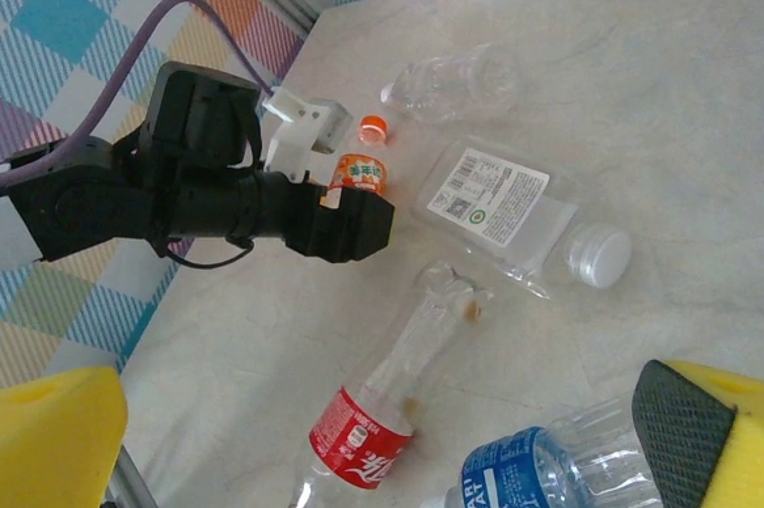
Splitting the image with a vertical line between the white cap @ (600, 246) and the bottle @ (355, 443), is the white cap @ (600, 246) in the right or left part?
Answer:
right
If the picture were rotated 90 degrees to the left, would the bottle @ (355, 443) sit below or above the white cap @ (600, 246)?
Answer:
below
